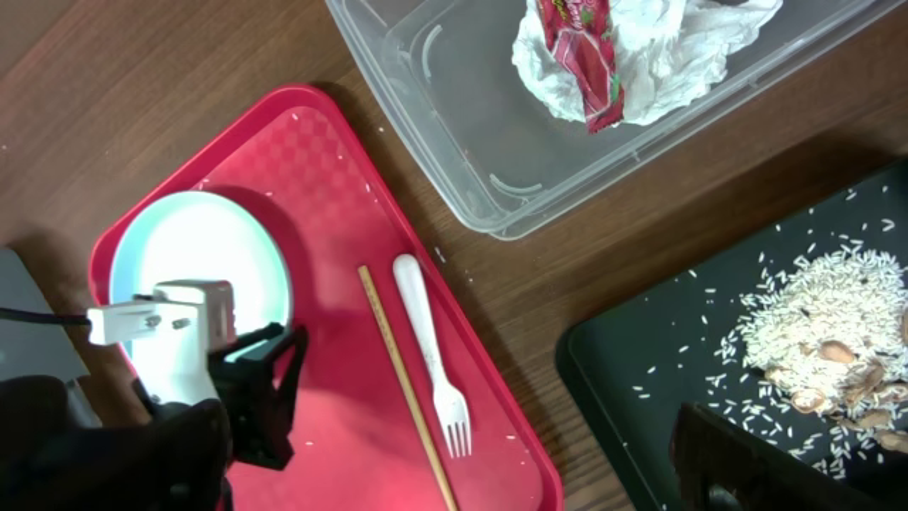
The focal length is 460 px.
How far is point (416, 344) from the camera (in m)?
0.367
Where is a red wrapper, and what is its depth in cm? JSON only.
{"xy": [588, 27], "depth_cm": 29.5}
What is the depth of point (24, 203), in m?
0.466
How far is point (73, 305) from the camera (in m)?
0.455
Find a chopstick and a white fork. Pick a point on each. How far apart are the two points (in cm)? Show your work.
Chopstick: pixel (363, 270), depth ≈ 37.3 cm
White fork: pixel (449, 399), depth ≈ 35.6 cm
Difference in the image plane ≈ 12.1 cm
Depth difference = 37.3 − 35.6 = 1.7 cm
Distance = √(difference in the image plane² + depth difference²) = √(12.1² + 1.7²) = 12.2 cm
